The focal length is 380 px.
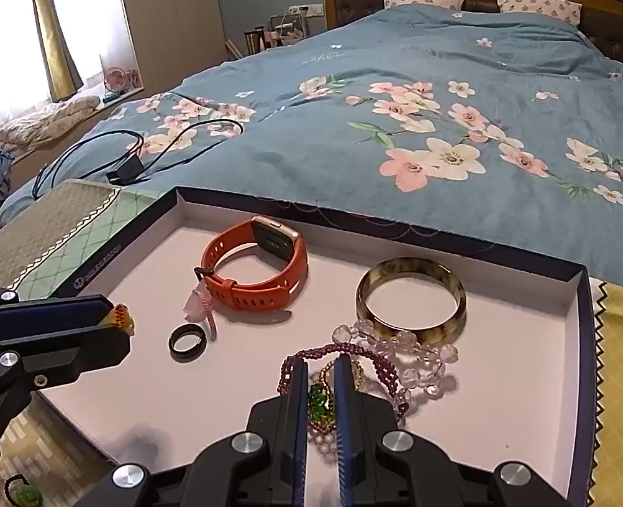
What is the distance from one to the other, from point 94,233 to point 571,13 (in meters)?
2.011

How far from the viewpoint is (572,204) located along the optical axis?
0.392 metres

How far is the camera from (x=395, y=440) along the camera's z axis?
0.249ft

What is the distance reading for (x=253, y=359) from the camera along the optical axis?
19.3 centimetres

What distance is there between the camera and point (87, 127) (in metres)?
1.884

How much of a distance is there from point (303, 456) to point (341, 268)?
0.166 metres

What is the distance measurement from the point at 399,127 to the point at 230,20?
8.582ft

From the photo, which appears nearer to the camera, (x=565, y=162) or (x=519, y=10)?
(x=565, y=162)

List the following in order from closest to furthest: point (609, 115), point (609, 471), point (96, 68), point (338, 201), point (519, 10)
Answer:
point (609, 471) → point (338, 201) → point (609, 115) → point (519, 10) → point (96, 68)

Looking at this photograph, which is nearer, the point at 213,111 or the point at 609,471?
the point at 609,471

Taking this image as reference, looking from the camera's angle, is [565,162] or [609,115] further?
[609,115]

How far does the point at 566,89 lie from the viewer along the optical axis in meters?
0.839

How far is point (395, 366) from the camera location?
0.556 feet

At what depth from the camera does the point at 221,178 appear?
0.494 metres

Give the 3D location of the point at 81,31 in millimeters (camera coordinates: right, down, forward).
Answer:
(-1530, -1507, 1891)

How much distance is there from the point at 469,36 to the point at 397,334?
163.3 cm

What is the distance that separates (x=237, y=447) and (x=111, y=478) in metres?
0.029

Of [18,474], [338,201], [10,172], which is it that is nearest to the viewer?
[18,474]

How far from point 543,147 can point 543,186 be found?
0.685 feet

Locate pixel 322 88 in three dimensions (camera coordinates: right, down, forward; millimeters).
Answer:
(20, -337, 730)

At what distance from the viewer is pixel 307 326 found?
206mm

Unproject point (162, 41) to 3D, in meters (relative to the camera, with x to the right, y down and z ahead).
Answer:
(-0.995, -1.430, 2.135)

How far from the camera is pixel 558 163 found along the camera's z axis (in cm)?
50.9
